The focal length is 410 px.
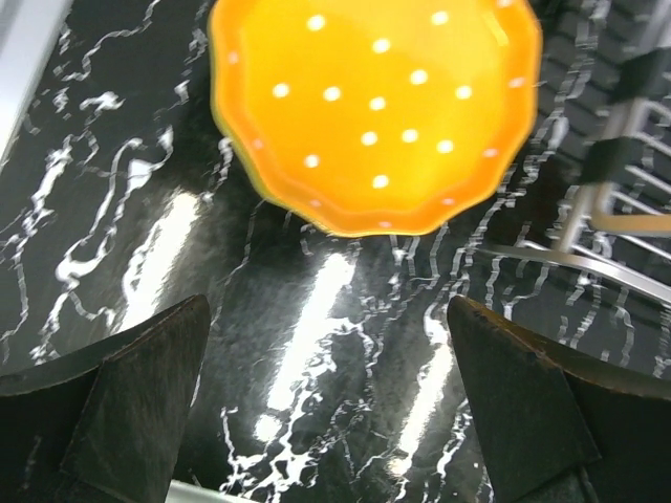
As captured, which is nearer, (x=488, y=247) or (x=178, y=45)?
(x=178, y=45)

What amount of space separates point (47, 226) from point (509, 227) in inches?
13.07

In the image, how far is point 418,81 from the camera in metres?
0.25

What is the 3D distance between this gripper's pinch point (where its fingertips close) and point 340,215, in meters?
0.11

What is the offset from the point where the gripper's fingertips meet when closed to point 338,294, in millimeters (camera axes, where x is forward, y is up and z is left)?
(156, -10, -3)

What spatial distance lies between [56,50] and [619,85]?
35.6 cm

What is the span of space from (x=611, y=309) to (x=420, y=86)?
268mm

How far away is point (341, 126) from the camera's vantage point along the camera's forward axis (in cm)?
24.8

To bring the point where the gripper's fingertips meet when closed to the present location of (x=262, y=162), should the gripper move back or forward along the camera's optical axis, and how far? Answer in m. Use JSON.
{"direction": "forward", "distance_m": 0.084}

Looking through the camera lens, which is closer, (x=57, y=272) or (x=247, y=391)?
(x=57, y=272)

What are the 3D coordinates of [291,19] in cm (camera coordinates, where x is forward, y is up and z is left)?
(23.3, 13.6, 2.6)

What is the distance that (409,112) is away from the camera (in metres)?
0.26

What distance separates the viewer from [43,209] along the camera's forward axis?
0.845ft

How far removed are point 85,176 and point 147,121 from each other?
5.3cm

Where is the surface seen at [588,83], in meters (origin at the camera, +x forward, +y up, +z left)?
(0.329, 0.140, -0.205)

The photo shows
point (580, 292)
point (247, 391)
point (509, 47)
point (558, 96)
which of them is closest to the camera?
point (509, 47)

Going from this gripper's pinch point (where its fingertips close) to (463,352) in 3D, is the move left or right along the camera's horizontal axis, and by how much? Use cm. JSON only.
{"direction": "right", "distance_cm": 4.3}

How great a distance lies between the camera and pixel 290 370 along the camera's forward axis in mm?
305

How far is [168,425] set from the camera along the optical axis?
11.1 centimetres

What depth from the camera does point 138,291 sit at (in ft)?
0.91

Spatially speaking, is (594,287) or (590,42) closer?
(590,42)

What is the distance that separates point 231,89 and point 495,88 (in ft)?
0.54

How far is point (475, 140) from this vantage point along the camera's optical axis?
0.871ft

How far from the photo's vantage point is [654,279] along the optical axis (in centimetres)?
36.6

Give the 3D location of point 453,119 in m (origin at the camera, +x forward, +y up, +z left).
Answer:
(0.262, 0.087, -0.075)

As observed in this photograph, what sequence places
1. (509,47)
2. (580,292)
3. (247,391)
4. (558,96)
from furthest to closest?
1. (580,292)
2. (558,96)
3. (247,391)
4. (509,47)

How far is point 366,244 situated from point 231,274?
0.10 m
